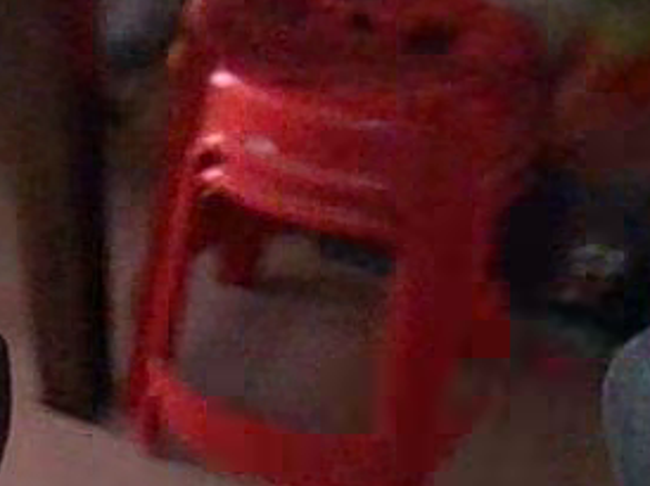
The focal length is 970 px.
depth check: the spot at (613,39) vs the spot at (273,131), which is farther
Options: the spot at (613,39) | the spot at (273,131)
the spot at (613,39)

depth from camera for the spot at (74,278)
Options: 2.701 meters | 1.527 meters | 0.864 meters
0.864 meters

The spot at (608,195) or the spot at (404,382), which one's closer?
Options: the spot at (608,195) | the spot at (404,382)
the spot at (404,382)

